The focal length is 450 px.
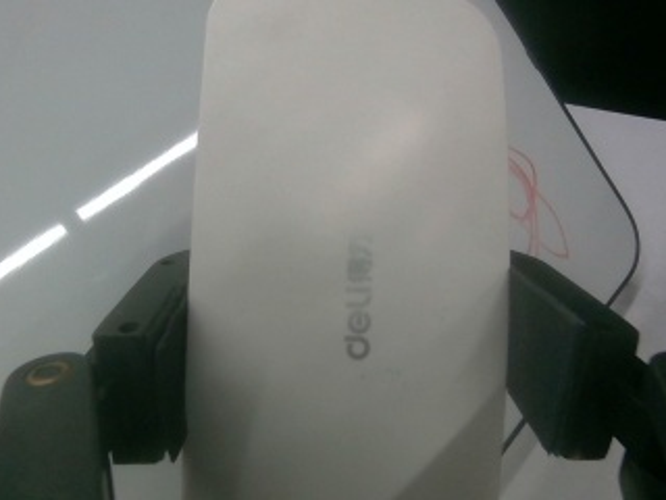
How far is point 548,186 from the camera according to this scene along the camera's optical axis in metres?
0.268

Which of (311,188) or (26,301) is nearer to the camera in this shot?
(311,188)

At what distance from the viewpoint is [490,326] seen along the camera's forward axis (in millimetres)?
88

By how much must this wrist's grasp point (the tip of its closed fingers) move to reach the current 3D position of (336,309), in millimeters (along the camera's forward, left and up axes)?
(-32, 1, -3)

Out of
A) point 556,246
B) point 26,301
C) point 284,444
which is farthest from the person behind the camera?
point 556,246

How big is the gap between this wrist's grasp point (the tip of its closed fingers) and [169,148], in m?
0.109

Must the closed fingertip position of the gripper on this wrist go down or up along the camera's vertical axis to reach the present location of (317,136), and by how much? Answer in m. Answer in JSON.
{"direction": "up", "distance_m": 0.029}

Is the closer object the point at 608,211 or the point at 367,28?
the point at 367,28

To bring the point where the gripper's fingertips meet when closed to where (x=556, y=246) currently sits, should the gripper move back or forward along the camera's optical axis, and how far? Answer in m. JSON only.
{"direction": "forward", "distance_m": 0.149}

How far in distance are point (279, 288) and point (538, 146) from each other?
23.8 centimetres

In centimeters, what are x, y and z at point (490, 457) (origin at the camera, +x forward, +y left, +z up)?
(8.7, -2.9, -3.9)

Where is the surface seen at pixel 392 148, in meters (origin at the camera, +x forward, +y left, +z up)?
(0.086, -0.011, 0.019)

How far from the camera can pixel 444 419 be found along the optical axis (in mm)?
84

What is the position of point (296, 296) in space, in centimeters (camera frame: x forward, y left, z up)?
(8.2, 0.7, -0.8)

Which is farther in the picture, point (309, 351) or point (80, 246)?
point (80, 246)

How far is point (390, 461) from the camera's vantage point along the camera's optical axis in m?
0.082

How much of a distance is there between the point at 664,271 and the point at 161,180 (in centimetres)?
32.7

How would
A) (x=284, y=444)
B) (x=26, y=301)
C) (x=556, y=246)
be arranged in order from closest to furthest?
(x=284, y=444) → (x=26, y=301) → (x=556, y=246)

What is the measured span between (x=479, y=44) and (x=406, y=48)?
1.5 cm

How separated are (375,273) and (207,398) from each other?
0.125 feet

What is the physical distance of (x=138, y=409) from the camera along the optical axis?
68mm

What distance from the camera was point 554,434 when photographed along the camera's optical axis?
2.94 inches

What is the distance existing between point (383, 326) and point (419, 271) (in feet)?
0.039

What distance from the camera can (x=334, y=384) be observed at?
0.081 meters

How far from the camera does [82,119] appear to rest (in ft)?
0.563

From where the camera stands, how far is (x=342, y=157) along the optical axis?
0.279 ft

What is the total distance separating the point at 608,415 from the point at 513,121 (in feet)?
0.737
